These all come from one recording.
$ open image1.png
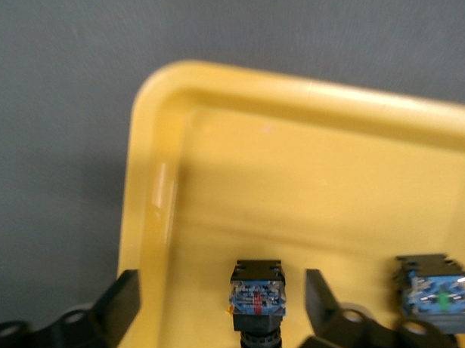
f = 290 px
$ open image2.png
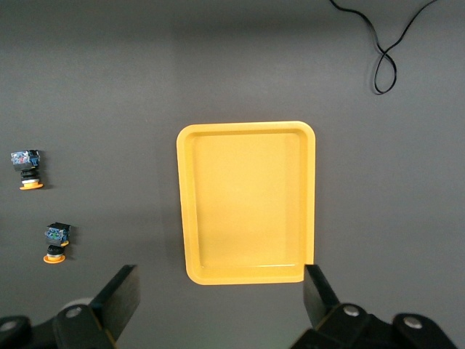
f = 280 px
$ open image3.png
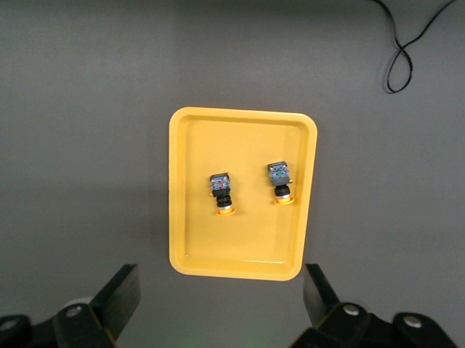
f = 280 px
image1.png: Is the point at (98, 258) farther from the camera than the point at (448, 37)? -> yes
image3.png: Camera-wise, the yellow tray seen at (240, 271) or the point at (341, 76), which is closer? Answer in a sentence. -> Of the yellow tray seen at (240, 271) and the point at (341, 76), the one in front from the camera's view is the point at (341, 76).
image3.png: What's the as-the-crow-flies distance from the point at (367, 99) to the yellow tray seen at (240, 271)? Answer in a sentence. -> The point at (367, 99) and the yellow tray seen at (240, 271) sit about 41.1 cm from each other.
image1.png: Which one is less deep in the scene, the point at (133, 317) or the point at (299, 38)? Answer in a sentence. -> Looking at the point at (133, 317) and the point at (299, 38), what sits nearer the lens is the point at (133, 317).
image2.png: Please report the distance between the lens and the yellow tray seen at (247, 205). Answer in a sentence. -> The yellow tray seen at (247, 205) lies at roughly 58.4 cm from the camera.
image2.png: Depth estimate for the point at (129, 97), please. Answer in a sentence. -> Looking through the camera, the point at (129, 97) is about 55.2 cm away.
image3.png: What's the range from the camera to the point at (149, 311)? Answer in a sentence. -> The distance from the camera to the point at (149, 311) is 62.9 cm.
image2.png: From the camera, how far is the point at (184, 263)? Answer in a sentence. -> The image puts the point at (184, 263) at a depth of 61.5 cm.
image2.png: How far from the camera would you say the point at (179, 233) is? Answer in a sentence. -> The estimated depth of the point at (179, 233) from the camera is 60.2 cm.
